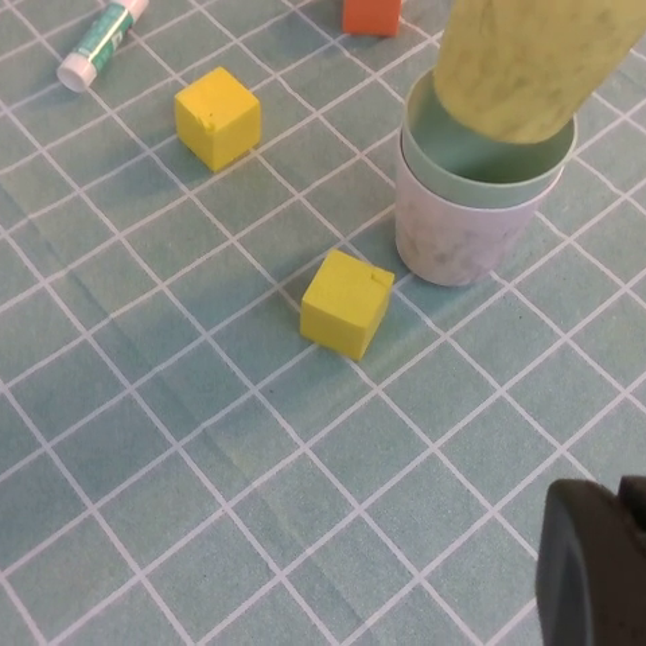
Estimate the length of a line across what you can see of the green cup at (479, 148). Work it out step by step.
Physical size: about 7.0 cm
Edges: (403, 123), (558, 175)
Size in pixels = sqrt((558 - 403)^2 + (175 - 123)^2) = 163 px
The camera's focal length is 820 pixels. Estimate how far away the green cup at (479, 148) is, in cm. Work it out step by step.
Distance = focal length * physical size / size in pixels = 820 * 7.0 / 163 = 35.2 cm
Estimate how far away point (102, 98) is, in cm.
50.3
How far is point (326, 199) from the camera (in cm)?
46.8
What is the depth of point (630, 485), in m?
0.11
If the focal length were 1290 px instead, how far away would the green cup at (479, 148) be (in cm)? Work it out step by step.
Distance = focal length * physical size / size in pixels = 1290 * 7.0 / 163 = 55.4 cm
